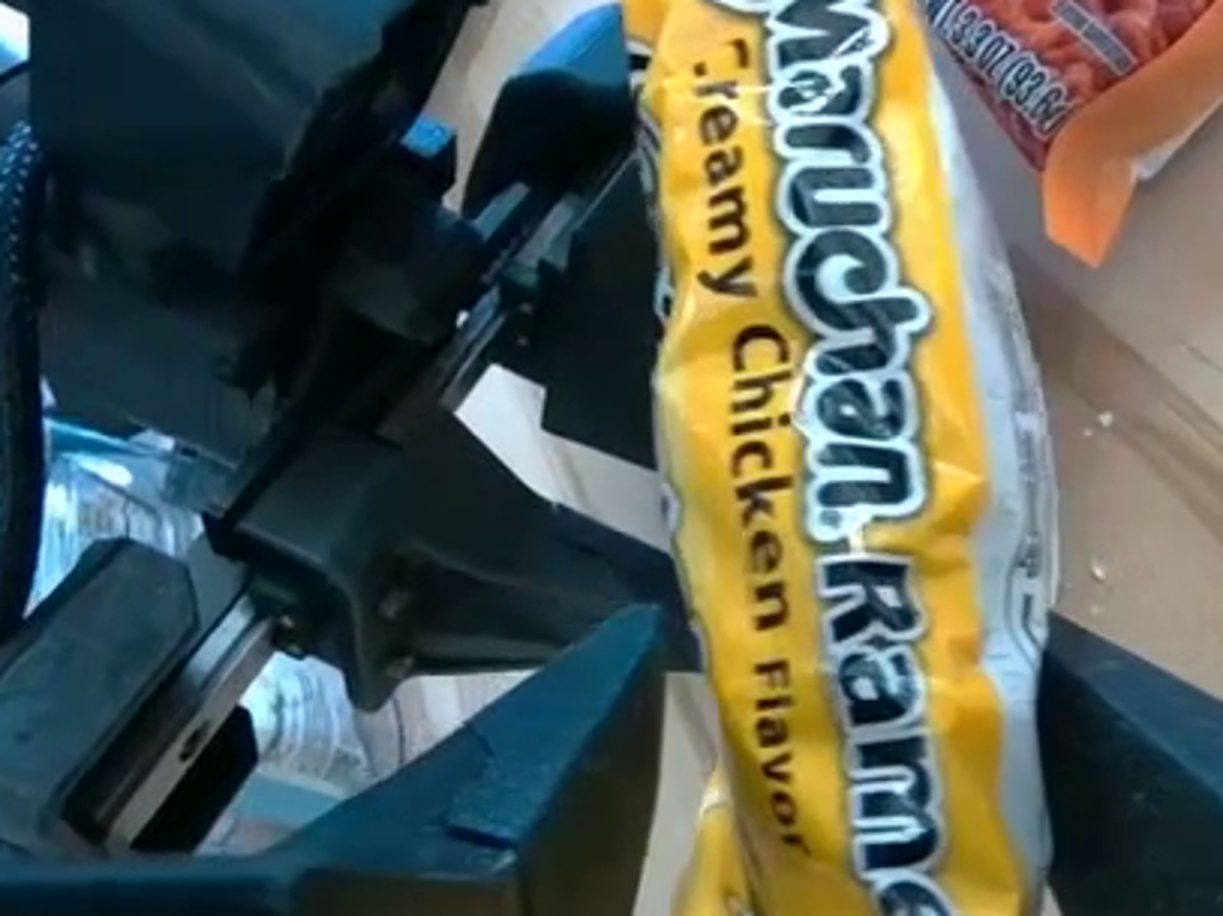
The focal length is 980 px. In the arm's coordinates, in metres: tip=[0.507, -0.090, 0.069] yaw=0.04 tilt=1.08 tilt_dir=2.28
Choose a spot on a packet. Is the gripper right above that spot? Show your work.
Packet: at (842, 467)
Spot straight below the gripper: (1139, 724)
Offset right in the picture ~ 0.022 m (measured parallel to the ground, though from here the point appears left of the landing spot)
Offset up in the picture ~ 0.009 m
Picture right, in the arm's axes = (cos(yaw), sin(yaw)) = (cos(0.04), sin(0.04)) = (0.999, 0.040)
Picture up, in the arm's axes = (-sin(yaw), cos(yaw)) = (-0.040, 0.999)
Move = offset right * picture right + offset up * picture up = 0.022 * (0.999, 0.040) + 0.009 * (-0.040, 0.999) = (0.022, 0.010) m
New position = tip + move = (0.507, -0.090) + (0.022, 0.010) = (0.529, -0.080) m
Distance to move = sqrt(0.022**2 + 0.010**2) = 0.024 m
Lined up (within 0.02 m)? 0.024 >= 0.02, so no
